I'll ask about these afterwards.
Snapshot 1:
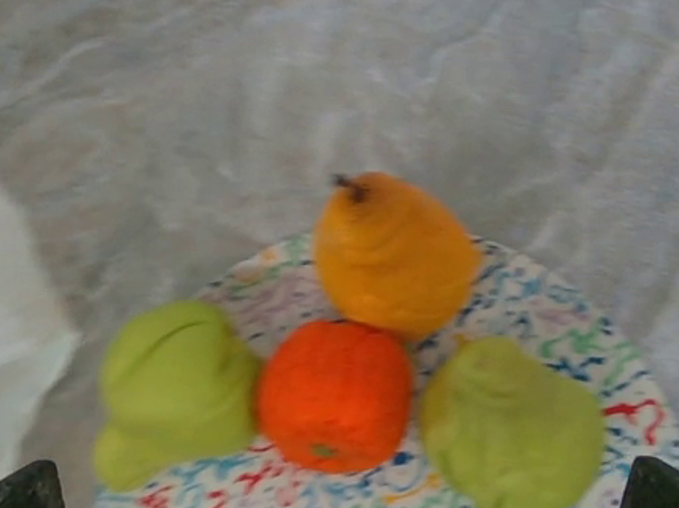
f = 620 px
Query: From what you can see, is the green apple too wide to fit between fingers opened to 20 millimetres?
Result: Yes.
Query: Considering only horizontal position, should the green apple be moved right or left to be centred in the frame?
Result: Right.
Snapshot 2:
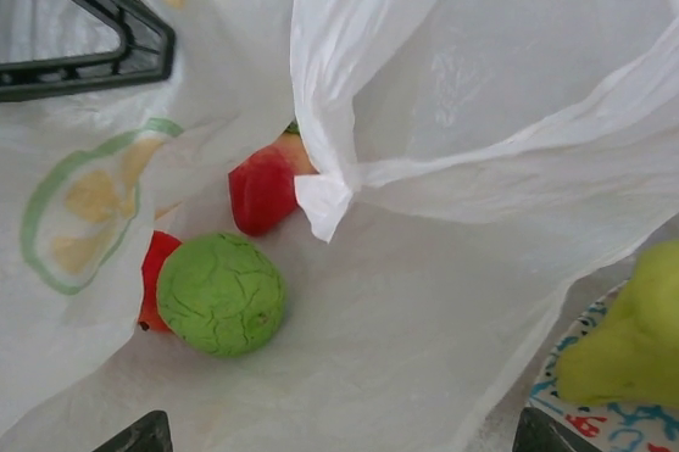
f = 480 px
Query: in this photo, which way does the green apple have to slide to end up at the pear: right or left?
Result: Right.
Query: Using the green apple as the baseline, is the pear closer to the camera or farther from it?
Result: Closer.
